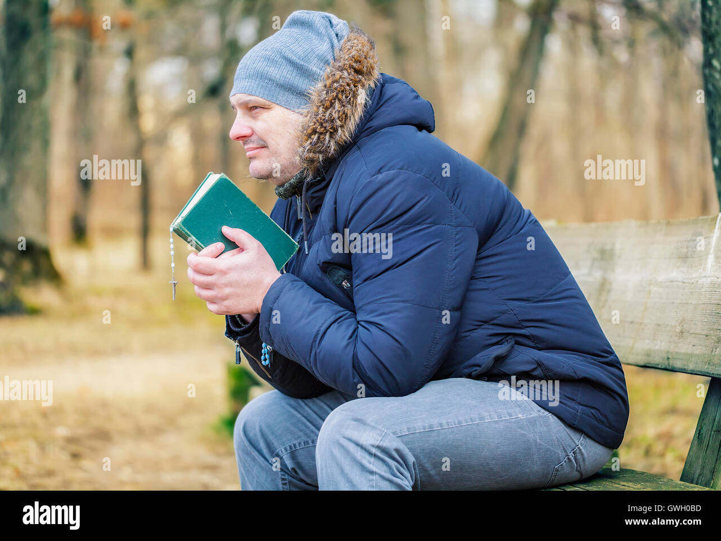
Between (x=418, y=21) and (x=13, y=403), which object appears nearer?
(x=13, y=403)

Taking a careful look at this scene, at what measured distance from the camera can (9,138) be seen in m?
9.61

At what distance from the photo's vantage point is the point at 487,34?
11200mm

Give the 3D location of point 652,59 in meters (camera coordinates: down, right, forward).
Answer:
(-2.25, 3.12, 8.13)

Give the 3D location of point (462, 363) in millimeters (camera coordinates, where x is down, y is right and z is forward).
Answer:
(233, 257, 1926)

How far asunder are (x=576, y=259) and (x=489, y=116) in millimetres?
11982

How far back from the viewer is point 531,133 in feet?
41.7

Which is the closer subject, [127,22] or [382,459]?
[382,459]

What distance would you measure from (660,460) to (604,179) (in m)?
6.43

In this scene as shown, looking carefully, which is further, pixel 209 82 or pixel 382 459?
pixel 209 82

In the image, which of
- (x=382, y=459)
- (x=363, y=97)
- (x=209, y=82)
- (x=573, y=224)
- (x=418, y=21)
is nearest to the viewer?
(x=382, y=459)

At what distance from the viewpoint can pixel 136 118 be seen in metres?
14.4

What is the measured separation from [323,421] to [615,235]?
3.97 feet

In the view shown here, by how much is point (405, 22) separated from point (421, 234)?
6.34 metres

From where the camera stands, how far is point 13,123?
377 inches

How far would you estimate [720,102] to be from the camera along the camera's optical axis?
116 inches

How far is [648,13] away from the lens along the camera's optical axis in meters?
6.62

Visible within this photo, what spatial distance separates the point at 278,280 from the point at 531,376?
0.66 meters

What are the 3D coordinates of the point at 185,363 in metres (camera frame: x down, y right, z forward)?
(0.87, -1.63, 7.12)

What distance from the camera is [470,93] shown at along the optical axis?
1406 centimetres

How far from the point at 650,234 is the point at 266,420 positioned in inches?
53.4

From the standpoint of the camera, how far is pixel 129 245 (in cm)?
1959

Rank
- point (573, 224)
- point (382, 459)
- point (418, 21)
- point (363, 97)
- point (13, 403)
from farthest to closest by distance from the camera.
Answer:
point (418, 21) → point (13, 403) → point (573, 224) → point (363, 97) → point (382, 459)
